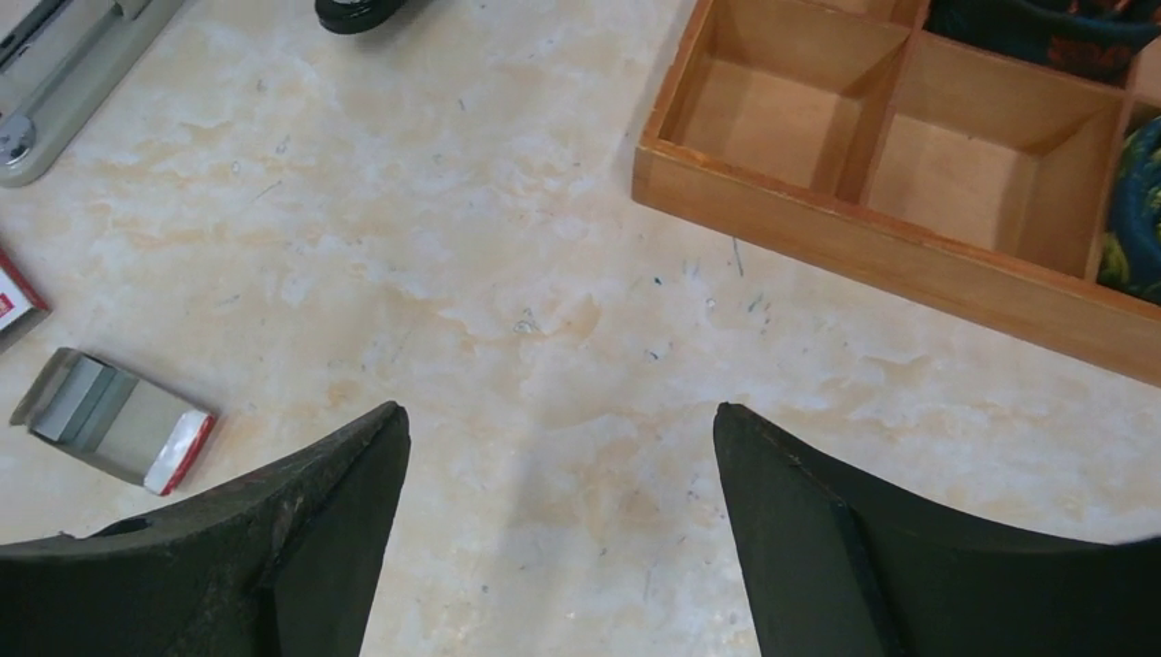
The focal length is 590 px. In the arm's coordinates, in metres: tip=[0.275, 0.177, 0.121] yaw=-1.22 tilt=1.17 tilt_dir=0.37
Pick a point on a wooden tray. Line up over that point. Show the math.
Wooden tray: at (901, 156)
Going straight down, the gripper lands at: (581, 456)
Offset right in the picture ≈ 0.150 m
Offset up in the picture ≈ 0.137 m
Picture right, in the arm's axes = (cos(yaw), sin(yaw)) = (cos(-1.22), sin(-1.22)) = (0.344, -0.939)
Picture up, in the arm's axes = (-sin(yaw), cos(yaw)) = (0.939, 0.344)
Move = offset right * picture right + offset up * picture up = 0.150 * (0.344, -0.939) + 0.137 * (0.939, 0.344) = (0.180, -0.094) m
New position = tip + move = (0.275, 0.177) + (0.180, -0.094) = (0.455, 0.083) m
Length of the move = sqrt(0.180^2 + (-0.094)^2) = 0.203 m
Lined up before moving (within 0.02 m)? 0.203 >= 0.02, so no
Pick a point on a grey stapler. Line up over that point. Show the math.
Grey stapler: at (74, 47)
Going straight down, the gripper lands at: (581, 456)
Offset right in the picture ≈ -0.252 m
Offset up in the picture ≈ 0.197 m
Picture right, in the arm's axes = (cos(yaw), sin(yaw)) = (cos(-1.22), sin(-1.22)) = (0.344, -0.939)
Picture up, in the arm's axes = (-sin(yaw), cos(yaw)) = (0.939, 0.344)
Move = offset right * picture right + offset up * picture up = -0.252 * (0.344, -0.939) + 0.197 * (0.939, 0.344) = (0.098, 0.304) m
New position = tip + move = (0.275, 0.177) + (0.098, 0.304) = (0.373, 0.481) m
Length of the move = sqrt(0.098^2 + 0.304^2) = 0.319 m
Lined up before moving (within 0.02 m)? 0.319 >= 0.02, so no
